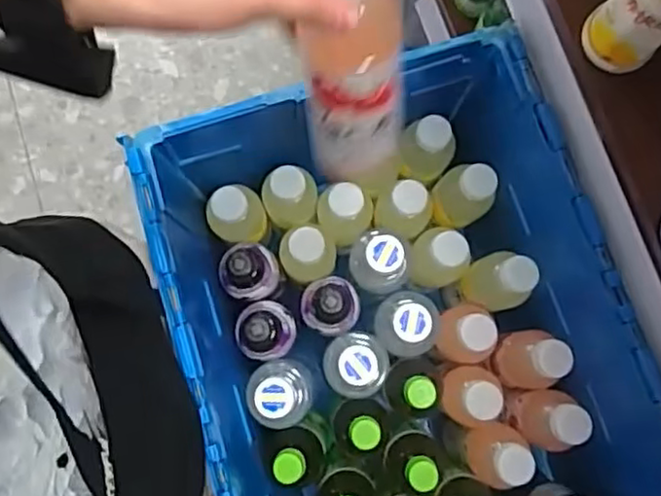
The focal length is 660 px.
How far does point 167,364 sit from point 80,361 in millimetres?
198

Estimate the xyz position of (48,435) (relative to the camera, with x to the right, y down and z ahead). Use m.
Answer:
(-0.139, 0.092, 0.328)

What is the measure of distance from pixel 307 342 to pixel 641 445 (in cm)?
37.6

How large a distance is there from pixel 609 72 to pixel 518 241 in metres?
0.214

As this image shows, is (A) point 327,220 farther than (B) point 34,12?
Yes

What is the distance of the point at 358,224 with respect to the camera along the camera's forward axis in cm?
80.2

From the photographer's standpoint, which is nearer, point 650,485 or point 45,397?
point 45,397

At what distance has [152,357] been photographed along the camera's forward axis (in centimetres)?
52.7

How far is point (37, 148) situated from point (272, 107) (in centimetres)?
95.4

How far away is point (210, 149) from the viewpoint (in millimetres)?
701

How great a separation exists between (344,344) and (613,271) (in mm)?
273

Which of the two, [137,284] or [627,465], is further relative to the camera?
[627,465]

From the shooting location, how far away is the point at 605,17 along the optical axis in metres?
0.592

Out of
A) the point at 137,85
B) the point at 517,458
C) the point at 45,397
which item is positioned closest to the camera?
the point at 45,397

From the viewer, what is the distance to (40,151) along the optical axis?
1411 mm

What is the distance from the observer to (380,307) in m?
0.717

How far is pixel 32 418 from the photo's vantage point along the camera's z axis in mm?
323

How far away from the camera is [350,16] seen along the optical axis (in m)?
0.359

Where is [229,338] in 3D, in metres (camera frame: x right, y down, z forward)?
(-0.112, 0.100, 0.735)

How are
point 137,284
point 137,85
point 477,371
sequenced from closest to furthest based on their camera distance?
point 137,284 → point 477,371 → point 137,85

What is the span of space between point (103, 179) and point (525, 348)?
0.991 m

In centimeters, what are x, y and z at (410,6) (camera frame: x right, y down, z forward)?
(12.5, -38.0, 101.9)

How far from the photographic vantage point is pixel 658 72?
648 millimetres
